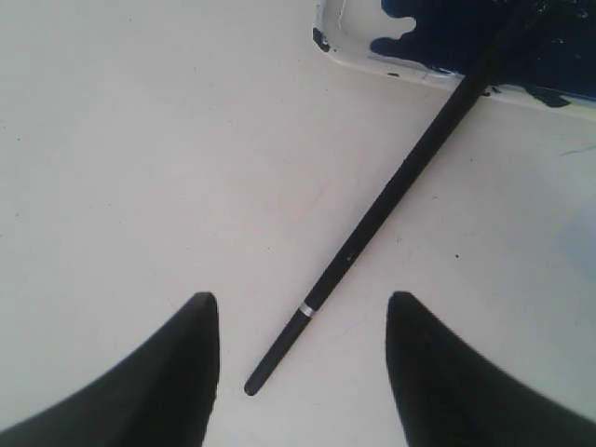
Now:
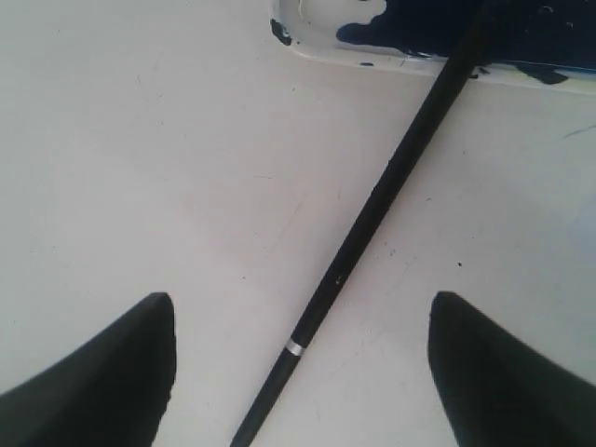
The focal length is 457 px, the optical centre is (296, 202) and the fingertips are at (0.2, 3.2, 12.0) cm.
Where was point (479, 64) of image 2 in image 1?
[491, 84]
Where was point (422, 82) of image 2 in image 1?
[440, 95]
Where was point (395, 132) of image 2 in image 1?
[412, 135]
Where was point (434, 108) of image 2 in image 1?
[447, 119]
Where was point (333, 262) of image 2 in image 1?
[347, 241]
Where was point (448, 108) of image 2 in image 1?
[459, 120]
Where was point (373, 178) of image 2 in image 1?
[388, 173]
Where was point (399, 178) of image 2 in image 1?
[410, 176]
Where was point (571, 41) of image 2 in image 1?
[575, 71]
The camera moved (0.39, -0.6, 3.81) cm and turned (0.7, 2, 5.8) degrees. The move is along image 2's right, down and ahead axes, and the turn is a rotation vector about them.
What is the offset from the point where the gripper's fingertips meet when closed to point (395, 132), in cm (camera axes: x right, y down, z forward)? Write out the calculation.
In image 1: (412, 135)
Lens distortion: small
With the camera's turn undone = (412, 135) rotated by (-0.7, -2, -5.8) degrees = (388, 131)
Shift in x = 388 - 395 = -7 px, too small to triangulate
Depth ≈ 24.4 cm
Right of the camera = (x - centre x) × depth / focal length = (395 - 296) × 24.4 / 457 = 5.3 cm
Down from the camera = (y - centre y) × depth / focal length = (132 - 202) × 24.4 / 457 = -3.7 cm
Offset = (right, down, depth) - fingertips = (5.3, -3.7, 24.4) - (0.2, 3.2, 12.0) = (5.1, -6.9, 12.4) cm
Between the fingers? no
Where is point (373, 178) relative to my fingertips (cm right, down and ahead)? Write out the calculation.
In image 1: (388, 173)
Lens distortion: small
With the camera's turn undone = (388, 173) rotated by (-0.7, -2, -5.8) degrees = (368, 170)
Shift in y = 170 - 178 = -8 px, too small to triangulate
Depth ≈ 24.1 cm
Right of the camera = (x - centre x) × depth / focal length = (373 - 296) × 24.1 / 457 = 4.1 cm
Down from the camera = (y - centre y) × depth / focal length = (178 - 202) × 24.1 / 457 = -1.3 cm
Offset = (right, down, depth) - fingertips = (4.1, -1.3, 24.1) - (0.2, 3.2, 12.0) = (3.9, -4.5, 12.1) cm
Between the fingers? no
